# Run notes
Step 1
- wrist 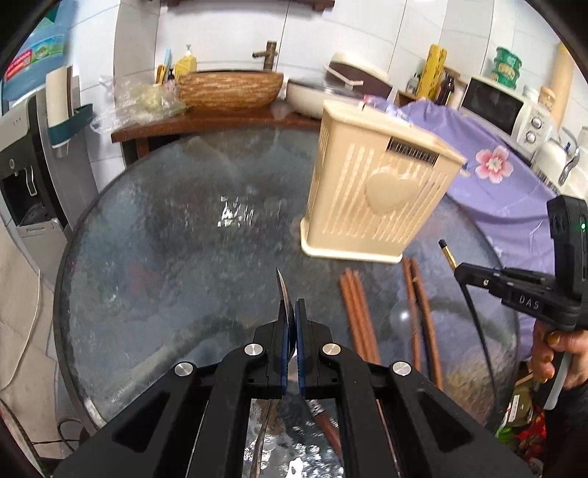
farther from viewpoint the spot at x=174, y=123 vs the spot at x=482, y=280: spot at x=174, y=123
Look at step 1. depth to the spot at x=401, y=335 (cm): 20.2
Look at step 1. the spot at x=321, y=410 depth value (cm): 14.7
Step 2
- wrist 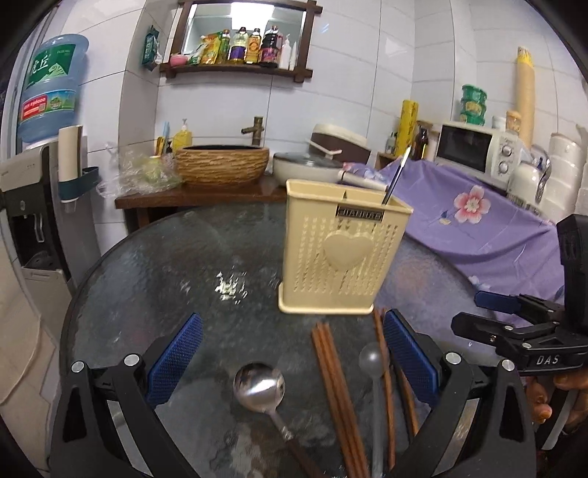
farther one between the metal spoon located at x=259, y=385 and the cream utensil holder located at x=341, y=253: cream utensil holder
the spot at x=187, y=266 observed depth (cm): 35.3
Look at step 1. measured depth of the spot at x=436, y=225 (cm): 36.2
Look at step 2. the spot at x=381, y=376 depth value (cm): 20.7
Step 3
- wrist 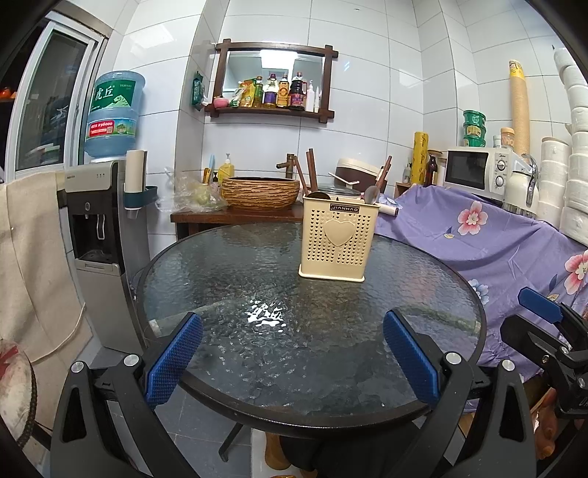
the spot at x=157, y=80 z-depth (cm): 70.9
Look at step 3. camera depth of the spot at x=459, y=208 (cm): 82.2
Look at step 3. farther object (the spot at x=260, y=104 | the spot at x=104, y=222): spot at x=260, y=104
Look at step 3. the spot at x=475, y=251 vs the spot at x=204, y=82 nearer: spot at x=475, y=251
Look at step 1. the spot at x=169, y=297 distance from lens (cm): 19.3
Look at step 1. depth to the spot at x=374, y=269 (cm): 26.0
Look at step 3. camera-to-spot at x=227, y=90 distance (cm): 111.8
